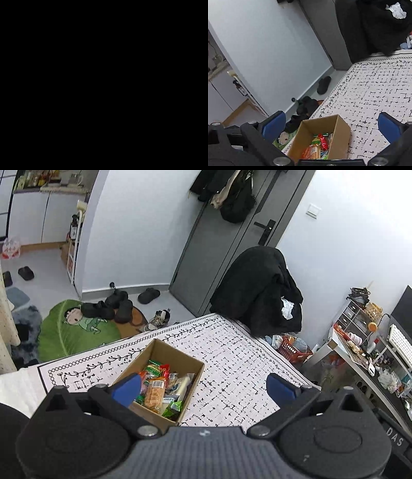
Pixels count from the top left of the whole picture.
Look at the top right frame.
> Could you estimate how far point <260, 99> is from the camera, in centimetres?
Point <260, 99> is at a depth of 150.9 centimetres.
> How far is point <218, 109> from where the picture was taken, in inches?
Point <218, 109> is at a depth of 90.0 inches.
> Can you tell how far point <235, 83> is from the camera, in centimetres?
Point <235, 83> sits 165.6 centimetres from the camera.
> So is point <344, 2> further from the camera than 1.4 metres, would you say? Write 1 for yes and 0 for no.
0
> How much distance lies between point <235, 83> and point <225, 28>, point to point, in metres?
From point <235, 83> to point <225, 28> it is 0.619 metres.
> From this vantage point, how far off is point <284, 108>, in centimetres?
The range from the camera to point <284, 108> is 161.8 centimetres.
